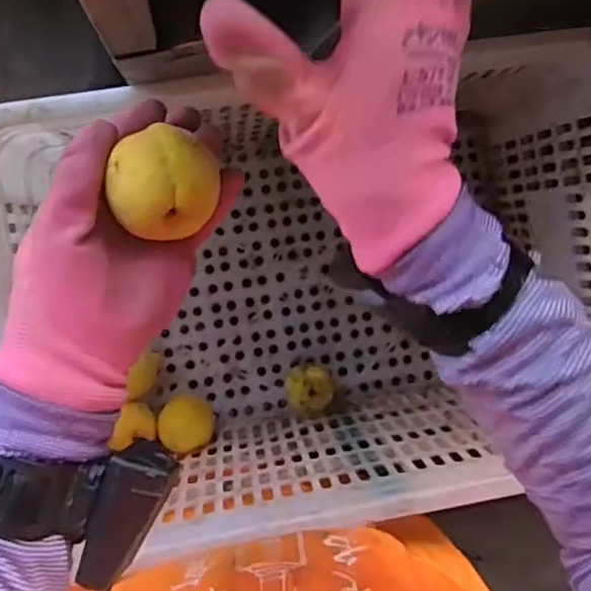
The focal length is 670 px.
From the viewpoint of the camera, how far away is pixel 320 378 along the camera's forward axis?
0.74 m

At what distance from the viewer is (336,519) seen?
20.51 inches

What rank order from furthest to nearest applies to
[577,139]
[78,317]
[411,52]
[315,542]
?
[577,139], [315,542], [78,317], [411,52]

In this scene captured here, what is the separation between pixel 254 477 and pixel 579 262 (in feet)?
1.21

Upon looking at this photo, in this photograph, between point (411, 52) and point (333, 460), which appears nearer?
point (411, 52)

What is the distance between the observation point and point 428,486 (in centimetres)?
54.1

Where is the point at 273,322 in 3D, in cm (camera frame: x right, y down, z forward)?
(-2.6, 3.1, 78.0)

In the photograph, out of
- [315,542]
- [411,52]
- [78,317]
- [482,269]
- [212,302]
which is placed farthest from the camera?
[212,302]

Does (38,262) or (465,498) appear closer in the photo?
(38,262)

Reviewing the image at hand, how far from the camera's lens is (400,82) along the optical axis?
257mm

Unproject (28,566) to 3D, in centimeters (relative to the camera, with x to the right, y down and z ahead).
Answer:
(-12.6, 12.7, 33.0)

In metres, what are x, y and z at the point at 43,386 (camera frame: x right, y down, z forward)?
(-0.120, 0.043, 0.325)

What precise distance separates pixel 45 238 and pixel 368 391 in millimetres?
537

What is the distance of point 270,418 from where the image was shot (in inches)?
30.62

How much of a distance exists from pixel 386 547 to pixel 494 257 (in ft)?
0.94

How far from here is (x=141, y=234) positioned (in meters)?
0.34

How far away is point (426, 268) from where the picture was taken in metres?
0.29

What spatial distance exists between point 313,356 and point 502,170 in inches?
12.02

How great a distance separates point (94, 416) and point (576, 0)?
451 mm

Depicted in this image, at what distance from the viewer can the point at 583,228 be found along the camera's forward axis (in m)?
0.62

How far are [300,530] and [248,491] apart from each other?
0.10 metres

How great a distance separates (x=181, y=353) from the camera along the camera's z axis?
765mm

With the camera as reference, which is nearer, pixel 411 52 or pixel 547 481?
pixel 411 52
